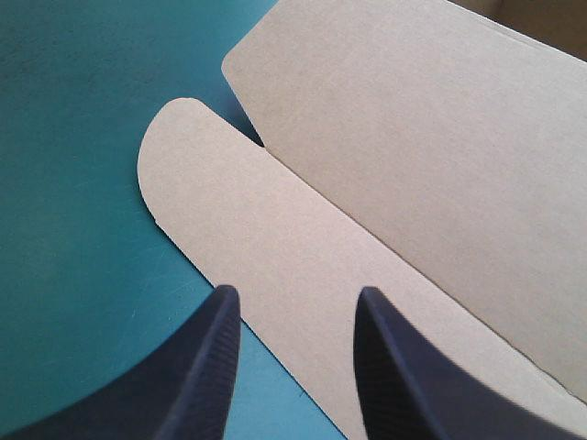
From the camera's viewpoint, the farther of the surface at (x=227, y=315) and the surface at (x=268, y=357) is the surface at (x=268, y=357).
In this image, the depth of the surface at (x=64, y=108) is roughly 405 mm.
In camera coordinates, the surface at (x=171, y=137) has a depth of 384 mm.
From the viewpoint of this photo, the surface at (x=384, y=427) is 90 mm away.
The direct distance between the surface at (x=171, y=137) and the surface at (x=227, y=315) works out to 306 mm.
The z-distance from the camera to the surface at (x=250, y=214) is 334 mm.
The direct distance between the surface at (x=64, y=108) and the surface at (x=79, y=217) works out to 132 mm.
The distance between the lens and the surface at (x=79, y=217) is 327 mm.
